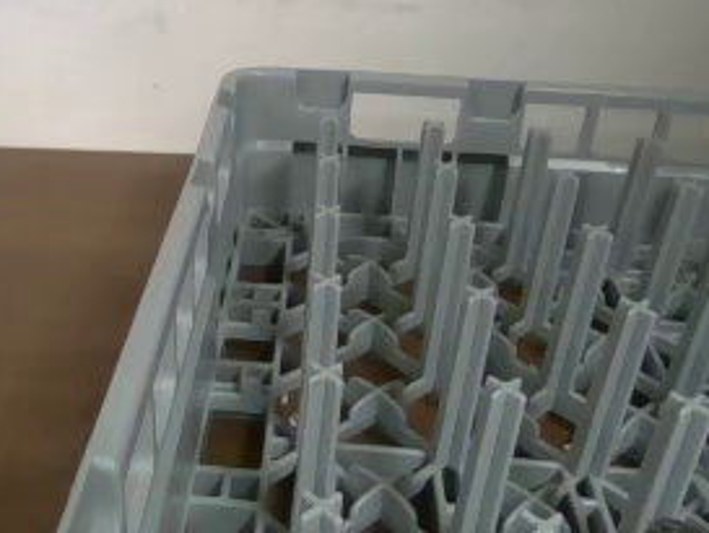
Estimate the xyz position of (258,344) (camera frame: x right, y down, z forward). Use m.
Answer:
(-0.048, 0.038, 0.408)

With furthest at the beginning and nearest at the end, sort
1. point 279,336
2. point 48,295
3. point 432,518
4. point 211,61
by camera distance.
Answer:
point 211,61
point 48,295
point 279,336
point 432,518

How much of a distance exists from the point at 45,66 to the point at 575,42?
36.6cm

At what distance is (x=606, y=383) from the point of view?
1.049 ft

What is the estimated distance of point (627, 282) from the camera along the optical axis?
18.41 inches

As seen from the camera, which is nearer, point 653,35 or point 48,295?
point 48,295

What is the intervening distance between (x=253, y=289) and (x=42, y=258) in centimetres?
13.4

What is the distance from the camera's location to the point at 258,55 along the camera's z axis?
22.84 inches

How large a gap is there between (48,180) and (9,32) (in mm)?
108

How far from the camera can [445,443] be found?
334 mm

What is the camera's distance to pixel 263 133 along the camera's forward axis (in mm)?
469

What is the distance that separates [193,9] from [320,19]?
0.285ft

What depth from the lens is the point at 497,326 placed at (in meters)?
0.442

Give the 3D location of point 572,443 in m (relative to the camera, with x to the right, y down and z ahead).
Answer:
(0.082, 0.068, 0.342)

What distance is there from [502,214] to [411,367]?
0.135m

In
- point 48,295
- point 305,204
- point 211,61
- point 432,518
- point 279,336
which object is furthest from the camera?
point 211,61

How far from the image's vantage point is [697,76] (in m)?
0.616

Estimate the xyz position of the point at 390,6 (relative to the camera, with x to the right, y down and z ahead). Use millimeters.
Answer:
(23, -175, 572)

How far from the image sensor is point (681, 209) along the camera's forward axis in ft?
1.432

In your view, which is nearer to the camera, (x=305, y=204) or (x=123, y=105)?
(x=305, y=204)

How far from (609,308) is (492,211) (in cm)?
8.4

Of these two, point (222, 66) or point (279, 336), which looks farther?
point (222, 66)

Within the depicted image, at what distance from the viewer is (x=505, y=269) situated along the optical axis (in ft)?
1.564
